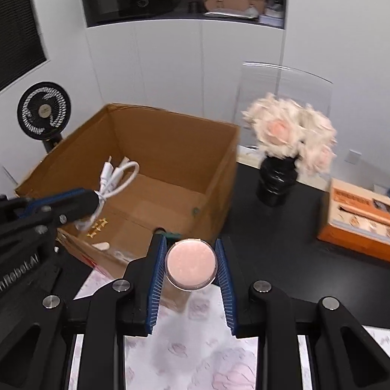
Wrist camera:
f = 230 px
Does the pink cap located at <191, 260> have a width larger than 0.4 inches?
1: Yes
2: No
1: Yes
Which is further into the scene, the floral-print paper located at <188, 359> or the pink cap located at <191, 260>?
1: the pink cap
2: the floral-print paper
2: the floral-print paper
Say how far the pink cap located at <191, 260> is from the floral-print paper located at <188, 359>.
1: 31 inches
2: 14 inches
2: 14 inches
